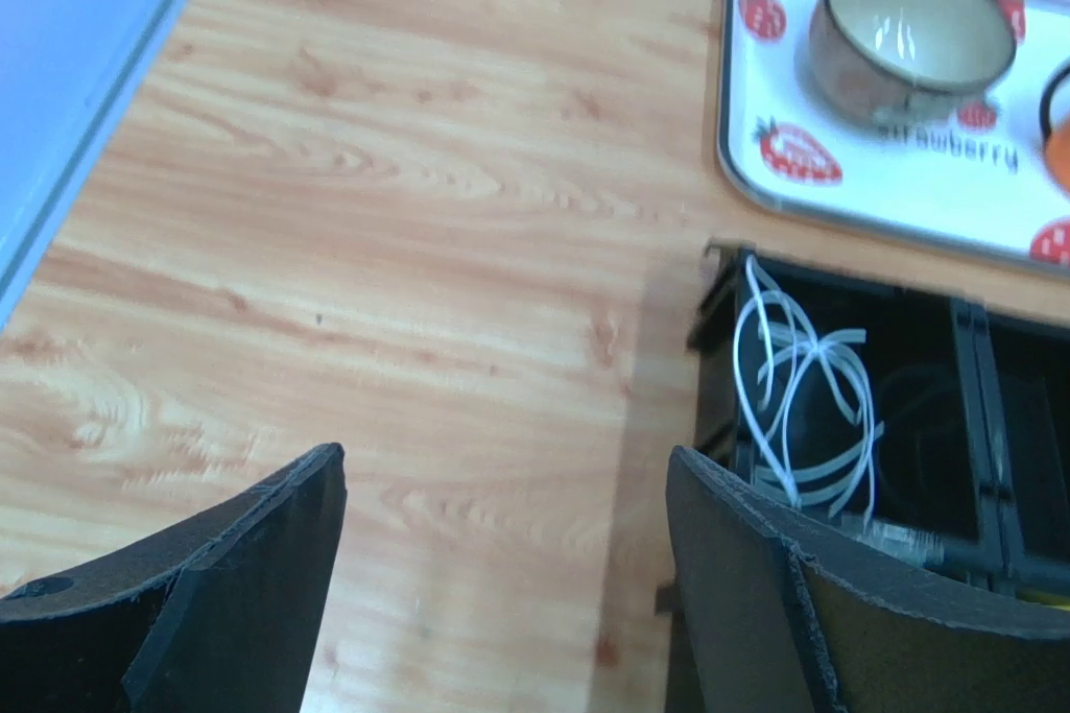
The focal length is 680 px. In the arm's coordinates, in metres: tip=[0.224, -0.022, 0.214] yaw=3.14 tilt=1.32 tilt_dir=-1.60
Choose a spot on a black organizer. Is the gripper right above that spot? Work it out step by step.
Black organizer: at (1021, 405)
Going straight down, the gripper lands at: (459, 598)
Gap right in the image ≈ 0.337 m
Gap up in the image ≈ 0.119 m
Image right, in the arm's axes = (cos(yaw), sin(yaw)) = (cos(3.14), sin(3.14)) = (-1.000, 0.002)
Image up, in the arm's axes = (-sin(yaw), cos(yaw)) = (-0.002, -1.000)
Move = gap right * image right + gap up * image up = 0.337 * (-1.000, 0.002) + 0.119 * (-0.002, -1.000) = (-0.337, -0.118) m
Goal = tip + move = (0.224, -0.022) + (-0.337, -0.118) = (-0.113, -0.140) m
Distance to move = sqrt((-0.337)^2 + (-0.118)^2) = 0.357 m
Lined up (within 0.02 m)? 0.357 >= 0.02, so no
